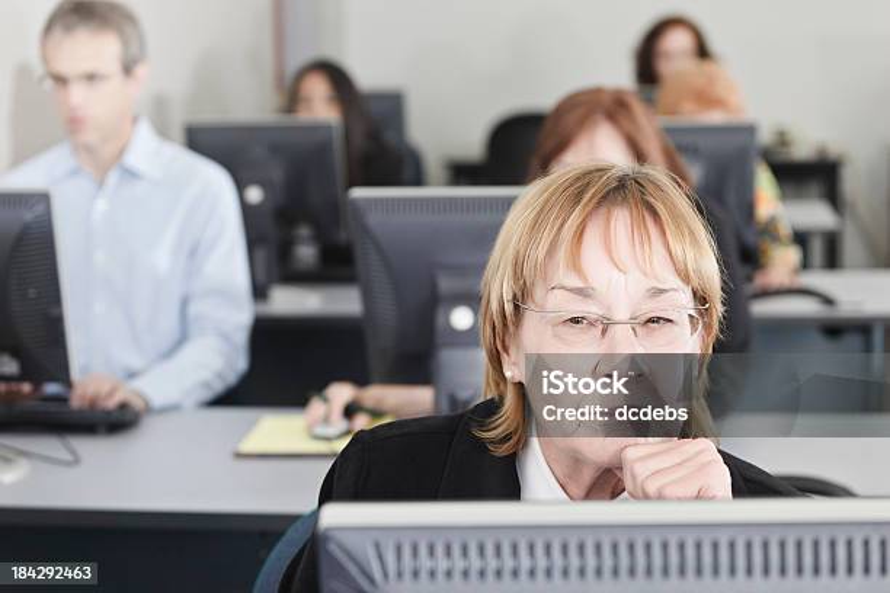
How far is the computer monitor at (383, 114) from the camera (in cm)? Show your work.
Edge pixels: (398, 90), (398, 143)
Real size ≈ 25.2 cm
Apparent size = 143 − 90 = 53 px
Focal length ≈ 1300 px
Depth = focal length × real size ÷ apparent size = 1300 × 25.2 ÷ 53 = 618.1 cm
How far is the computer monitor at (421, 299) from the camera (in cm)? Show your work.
Edge pixels: (441, 187), (441, 411)
Real size ≈ 33.7 cm
Apparent size = 411 − 187 = 224 px
Depth = focal length × real size ÷ apparent size = 1300 × 33.7 ÷ 224 = 195.6 cm
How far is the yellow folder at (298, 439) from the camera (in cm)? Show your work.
Edge pixels: (245, 434), (352, 434)
Real size ≈ 17.8 cm
Apparent size = 352 − 245 = 107 px
Depth = focal length × real size ÷ apparent size = 1300 × 17.8 ÷ 107 = 216.3 cm
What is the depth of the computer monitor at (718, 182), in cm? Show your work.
Edge pixels: (668, 121), (752, 267)
Real size ≈ 42.7 cm
Apparent size = √((752 − 668)² + (267 − 121)²) = 168 px
Depth = focal length × real size ÷ apparent size = 1300 × 42.7 ÷ 168 = 330.4 cm
